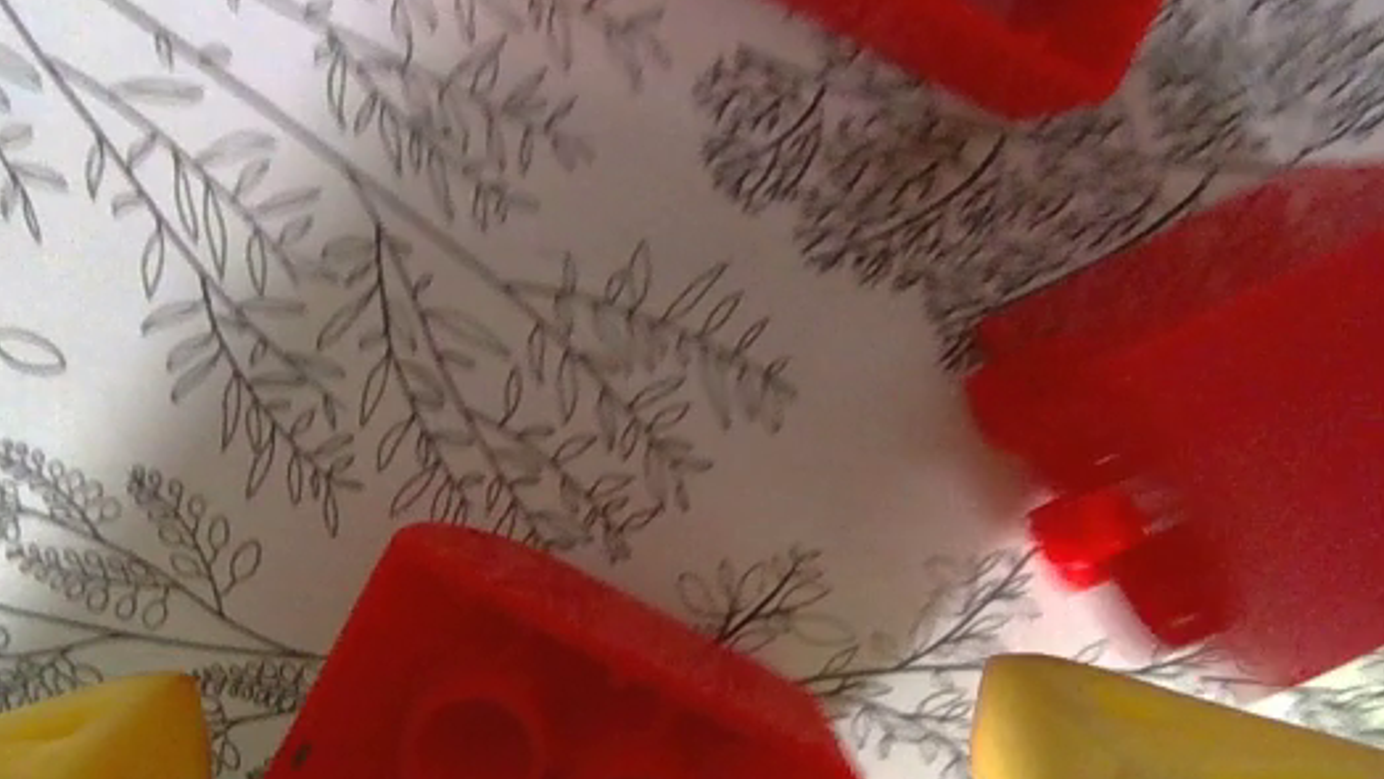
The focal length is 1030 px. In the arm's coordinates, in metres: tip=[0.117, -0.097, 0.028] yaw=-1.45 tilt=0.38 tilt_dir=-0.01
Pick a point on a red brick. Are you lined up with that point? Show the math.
Red brick: pixel (548, 748)
Where the gripper would land: (588, 716)
Error right in the image ~ -0.004 m
Error up in the image ~ -0.001 m
Image right, in the arm's axes = (cos(yaw), sin(yaw)) = (cos(-1.45), sin(-1.45)) = (0.121, -0.993)
Image up, in the arm's axes = (-sin(yaw), cos(yaw)) = (0.993, 0.121)
Move = error right * image right + error up * image up = -0.004 * (0.121, -0.993) + (-0.001) * (0.993, 0.121) = (-0.001, 0.004) m
Goal = tip + move = (0.117, -0.097) + (-0.001, 0.004) = (0.116, -0.093) m
Distance to move = sqrt((-0.001)**2 + 0.004**2) = 0.004 m
Lined up (within 0.02 m)? 0.004 < 0.02, so yes
